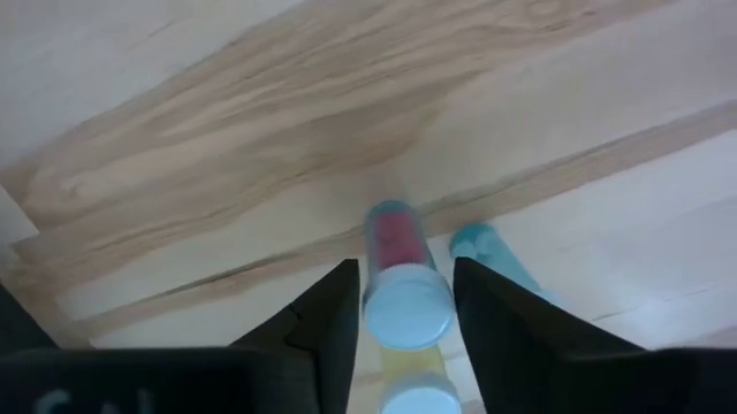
Width of the white cap at <408, 298> please. (Unit: cm)
=> 2.4 centimeters
Tell me the distance from the viewpoint to the white cap at <408, 298>. (Unit: cm)
=> 10.0 centimeters
